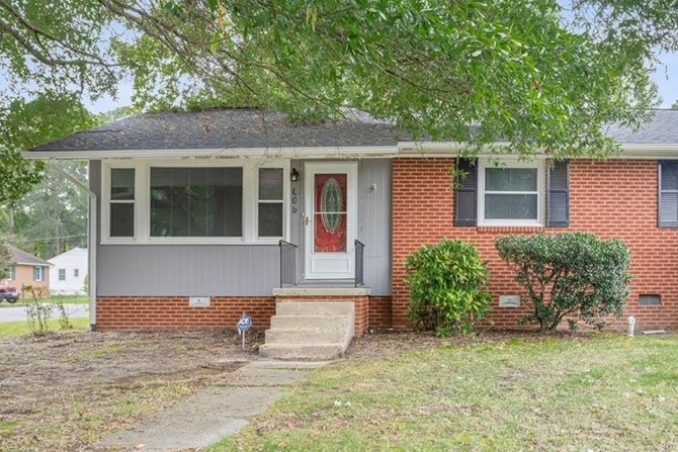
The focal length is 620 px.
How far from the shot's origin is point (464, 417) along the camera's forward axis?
14.6ft

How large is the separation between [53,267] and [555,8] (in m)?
45.4

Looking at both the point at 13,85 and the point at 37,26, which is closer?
the point at 37,26

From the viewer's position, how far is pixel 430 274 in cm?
882

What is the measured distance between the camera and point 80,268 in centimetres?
4485

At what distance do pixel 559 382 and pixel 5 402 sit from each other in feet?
16.3

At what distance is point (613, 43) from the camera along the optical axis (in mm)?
5509

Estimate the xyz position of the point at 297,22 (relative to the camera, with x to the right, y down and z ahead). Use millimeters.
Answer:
(-252, -1272, 3877)

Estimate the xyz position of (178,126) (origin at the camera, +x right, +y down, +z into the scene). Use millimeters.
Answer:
(-2730, -1735, 11127)

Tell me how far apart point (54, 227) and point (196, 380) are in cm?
4983

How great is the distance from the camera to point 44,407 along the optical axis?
5.74m

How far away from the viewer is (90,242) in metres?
10.9

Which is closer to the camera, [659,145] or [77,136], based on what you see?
[659,145]

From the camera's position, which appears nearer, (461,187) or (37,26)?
(37,26)

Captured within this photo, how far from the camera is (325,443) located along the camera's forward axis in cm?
402

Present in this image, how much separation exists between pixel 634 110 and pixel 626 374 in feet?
9.92

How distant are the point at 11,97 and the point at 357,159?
5.04m

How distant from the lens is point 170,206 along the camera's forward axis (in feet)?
34.8

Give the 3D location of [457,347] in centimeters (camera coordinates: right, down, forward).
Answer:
(157, 158, 799)

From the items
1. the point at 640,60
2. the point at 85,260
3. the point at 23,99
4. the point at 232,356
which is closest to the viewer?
the point at 640,60

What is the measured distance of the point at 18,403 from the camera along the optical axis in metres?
5.94

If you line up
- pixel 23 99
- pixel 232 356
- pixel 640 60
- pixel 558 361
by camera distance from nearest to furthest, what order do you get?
pixel 640 60 < pixel 558 361 < pixel 232 356 < pixel 23 99

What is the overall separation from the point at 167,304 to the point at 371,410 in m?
6.50
